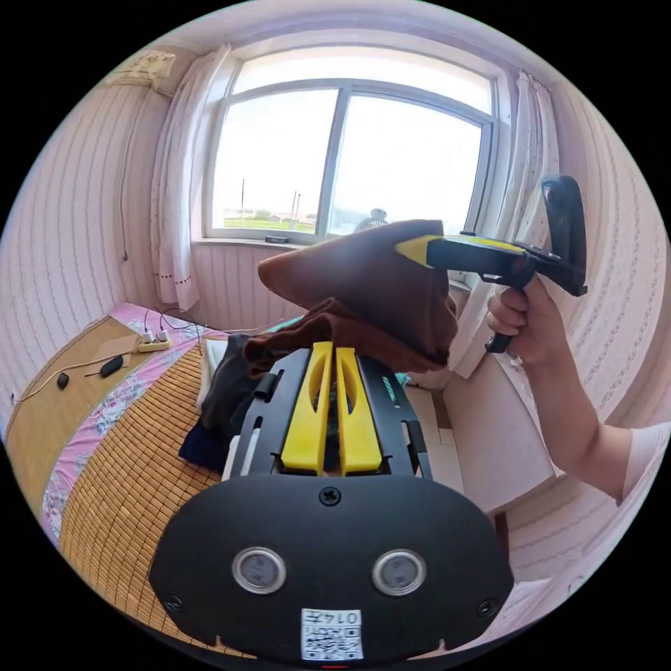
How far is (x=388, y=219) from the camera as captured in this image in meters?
1.074

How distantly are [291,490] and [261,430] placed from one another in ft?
0.095

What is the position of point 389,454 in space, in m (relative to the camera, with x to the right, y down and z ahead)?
(0.019, 0.040, 0.062)

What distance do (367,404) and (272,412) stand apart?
0.040 metres

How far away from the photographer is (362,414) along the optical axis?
0.078 metres

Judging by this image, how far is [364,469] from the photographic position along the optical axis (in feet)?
0.197

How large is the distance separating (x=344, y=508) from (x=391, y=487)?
0.050 feet

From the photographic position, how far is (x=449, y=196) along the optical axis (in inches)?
36.56

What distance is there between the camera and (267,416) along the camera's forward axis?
74 mm

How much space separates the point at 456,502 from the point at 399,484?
0.020 metres

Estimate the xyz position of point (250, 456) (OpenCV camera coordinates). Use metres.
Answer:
(-0.031, 0.041, 0.060)

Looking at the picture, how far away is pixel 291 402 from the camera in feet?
0.264

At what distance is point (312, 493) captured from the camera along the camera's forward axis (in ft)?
0.151

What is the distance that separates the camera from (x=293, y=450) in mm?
63

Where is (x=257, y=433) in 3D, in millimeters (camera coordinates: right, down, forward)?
(-31, 36, 69)

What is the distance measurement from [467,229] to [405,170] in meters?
0.544

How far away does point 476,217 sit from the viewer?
937 millimetres

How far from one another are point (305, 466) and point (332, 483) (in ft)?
0.047
